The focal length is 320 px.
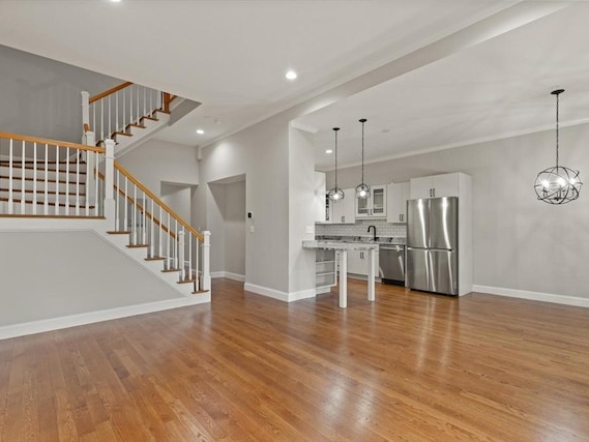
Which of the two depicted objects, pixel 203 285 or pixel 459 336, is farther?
pixel 203 285

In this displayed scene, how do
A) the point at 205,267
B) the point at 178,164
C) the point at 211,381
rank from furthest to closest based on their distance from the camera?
1. the point at 178,164
2. the point at 205,267
3. the point at 211,381

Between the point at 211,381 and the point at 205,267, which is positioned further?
the point at 205,267

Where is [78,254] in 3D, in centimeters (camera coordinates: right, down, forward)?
(-267, 41, 397)

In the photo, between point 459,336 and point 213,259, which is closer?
point 459,336

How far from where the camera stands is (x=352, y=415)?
2.06 meters

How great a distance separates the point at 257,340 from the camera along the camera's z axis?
11.3 feet

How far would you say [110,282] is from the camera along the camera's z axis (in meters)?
4.21

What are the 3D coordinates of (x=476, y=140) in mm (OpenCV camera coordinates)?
(3439, -1523, 6022)

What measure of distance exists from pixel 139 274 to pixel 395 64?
4234 mm

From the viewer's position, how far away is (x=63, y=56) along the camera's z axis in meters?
3.77

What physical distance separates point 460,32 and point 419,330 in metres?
3.19

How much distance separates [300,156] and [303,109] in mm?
796

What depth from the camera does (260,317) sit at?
431cm

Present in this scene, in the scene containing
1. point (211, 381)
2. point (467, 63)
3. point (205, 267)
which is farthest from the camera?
point (205, 267)

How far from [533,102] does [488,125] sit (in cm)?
96

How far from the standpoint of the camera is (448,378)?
8.44ft

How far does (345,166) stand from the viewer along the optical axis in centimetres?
851

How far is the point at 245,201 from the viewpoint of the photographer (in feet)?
21.7

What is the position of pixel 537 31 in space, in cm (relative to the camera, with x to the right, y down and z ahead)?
(211, -164, 276)

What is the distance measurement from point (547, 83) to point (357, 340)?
146 inches

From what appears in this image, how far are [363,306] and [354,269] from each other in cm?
276

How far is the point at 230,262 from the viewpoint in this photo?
759 centimetres
